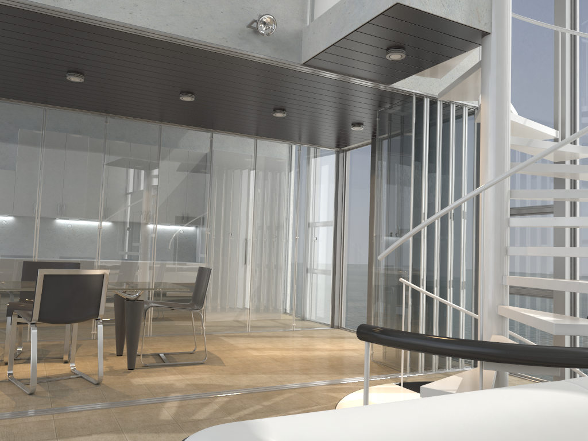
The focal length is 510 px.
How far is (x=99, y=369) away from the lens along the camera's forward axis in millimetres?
4045

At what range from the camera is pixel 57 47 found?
4129 mm

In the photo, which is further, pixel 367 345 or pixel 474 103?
pixel 474 103

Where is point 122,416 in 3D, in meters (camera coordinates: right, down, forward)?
(-1.12, 1.28, 3.32)

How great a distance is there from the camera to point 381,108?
18.1ft

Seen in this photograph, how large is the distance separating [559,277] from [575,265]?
6.7 inches

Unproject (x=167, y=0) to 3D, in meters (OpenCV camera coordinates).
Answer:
(-0.94, -1.63, 3.79)

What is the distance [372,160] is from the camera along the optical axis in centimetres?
696

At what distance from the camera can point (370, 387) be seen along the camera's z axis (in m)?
4.28

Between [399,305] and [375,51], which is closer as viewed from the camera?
[375,51]

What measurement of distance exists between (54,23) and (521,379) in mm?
4931

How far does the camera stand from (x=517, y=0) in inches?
203

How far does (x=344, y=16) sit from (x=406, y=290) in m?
2.54

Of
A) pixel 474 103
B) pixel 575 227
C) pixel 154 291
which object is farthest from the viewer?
pixel 154 291

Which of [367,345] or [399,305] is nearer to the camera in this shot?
[367,345]

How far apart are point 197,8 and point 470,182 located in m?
3.18

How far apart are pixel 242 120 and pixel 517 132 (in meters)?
3.28

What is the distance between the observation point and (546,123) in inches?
188

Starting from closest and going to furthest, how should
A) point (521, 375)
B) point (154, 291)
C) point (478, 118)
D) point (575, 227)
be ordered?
point (575, 227), point (478, 118), point (521, 375), point (154, 291)

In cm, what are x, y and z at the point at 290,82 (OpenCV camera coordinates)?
(-3, -129, 478)

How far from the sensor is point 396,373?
188 inches

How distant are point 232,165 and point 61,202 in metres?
2.19

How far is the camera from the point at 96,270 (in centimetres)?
402
